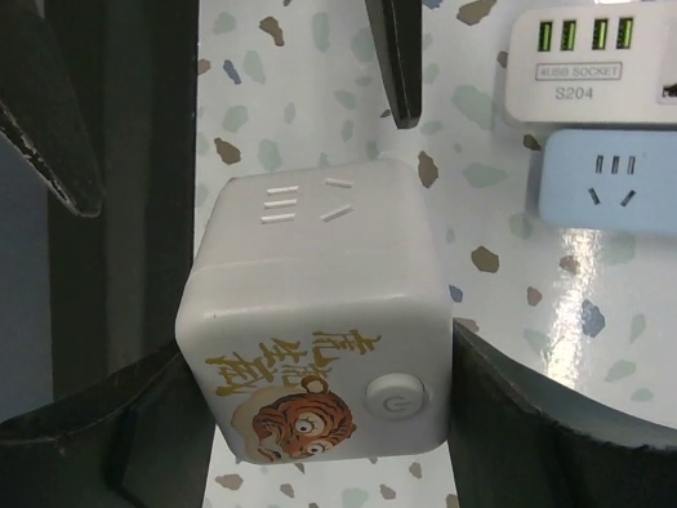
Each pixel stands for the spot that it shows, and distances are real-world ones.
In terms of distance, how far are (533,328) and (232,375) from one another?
0.673ft

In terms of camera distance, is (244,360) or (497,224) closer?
(244,360)

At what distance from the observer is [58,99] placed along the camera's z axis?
0.445ft

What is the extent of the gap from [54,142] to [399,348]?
0.326ft

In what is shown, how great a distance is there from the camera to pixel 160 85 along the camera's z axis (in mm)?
312

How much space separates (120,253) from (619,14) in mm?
305

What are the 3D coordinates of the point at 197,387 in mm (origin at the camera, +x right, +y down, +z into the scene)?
(-32, 31, 116)

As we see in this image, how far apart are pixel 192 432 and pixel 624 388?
0.766 ft

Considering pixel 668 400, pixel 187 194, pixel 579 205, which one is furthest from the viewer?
pixel 187 194

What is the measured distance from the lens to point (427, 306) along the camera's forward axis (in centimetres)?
9.6

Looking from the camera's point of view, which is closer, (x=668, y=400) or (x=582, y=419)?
(x=582, y=419)

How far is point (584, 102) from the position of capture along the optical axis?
221 mm

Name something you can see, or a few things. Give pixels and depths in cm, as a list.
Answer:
- round power button [396,397]: 10.8 cm
- blue power strip [635,185]: 22.2 cm
- white power strip [614,61]: 21.6 cm
- cartoon sticker [286,383]: 10.9 cm

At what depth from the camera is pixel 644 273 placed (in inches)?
9.82

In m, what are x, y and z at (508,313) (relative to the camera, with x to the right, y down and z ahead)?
(0.091, 0.032, 0.271)

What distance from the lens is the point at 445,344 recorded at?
0.338ft

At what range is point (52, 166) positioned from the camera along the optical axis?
126 mm

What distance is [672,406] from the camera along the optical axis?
25.2 cm
